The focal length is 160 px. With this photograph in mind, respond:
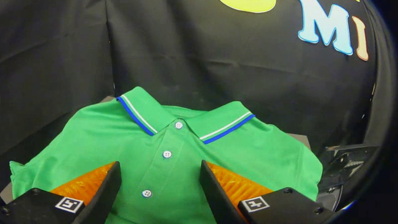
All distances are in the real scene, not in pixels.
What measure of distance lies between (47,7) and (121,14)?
323 millimetres

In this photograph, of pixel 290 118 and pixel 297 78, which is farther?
pixel 290 118

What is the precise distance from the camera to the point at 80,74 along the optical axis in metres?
0.460

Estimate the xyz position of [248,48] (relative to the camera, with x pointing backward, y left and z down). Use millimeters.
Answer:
(-627, -228, -306)

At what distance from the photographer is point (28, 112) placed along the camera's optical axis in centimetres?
29.7

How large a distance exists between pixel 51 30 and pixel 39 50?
8.9 centimetres

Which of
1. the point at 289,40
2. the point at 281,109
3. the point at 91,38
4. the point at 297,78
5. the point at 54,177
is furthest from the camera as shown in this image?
the point at 281,109

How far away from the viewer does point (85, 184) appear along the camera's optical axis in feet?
0.277

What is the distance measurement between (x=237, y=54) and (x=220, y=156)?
23.46 inches

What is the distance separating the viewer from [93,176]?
0.326 feet

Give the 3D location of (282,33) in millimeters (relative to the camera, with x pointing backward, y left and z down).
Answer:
(-557, -404, -374)

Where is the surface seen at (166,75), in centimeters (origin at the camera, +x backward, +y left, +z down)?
(-70.8, 14.4, -18.8)

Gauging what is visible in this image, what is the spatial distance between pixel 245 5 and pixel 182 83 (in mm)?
520

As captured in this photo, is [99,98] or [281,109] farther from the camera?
[281,109]

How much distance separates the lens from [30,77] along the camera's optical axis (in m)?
0.273

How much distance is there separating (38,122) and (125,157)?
503 millimetres

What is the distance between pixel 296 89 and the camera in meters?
0.684

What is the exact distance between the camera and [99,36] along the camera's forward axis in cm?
46.8

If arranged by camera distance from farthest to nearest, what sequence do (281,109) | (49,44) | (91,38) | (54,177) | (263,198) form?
1. (281,109)
2. (91,38)
3. (49,44)
4. (54,177)
5. (263,198)

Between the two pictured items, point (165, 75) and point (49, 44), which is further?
point (165, 75)

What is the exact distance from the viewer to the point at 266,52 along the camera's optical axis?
24.52 inches

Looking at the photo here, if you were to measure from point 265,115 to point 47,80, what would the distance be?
38.29 inches

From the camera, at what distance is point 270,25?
1.808 feet
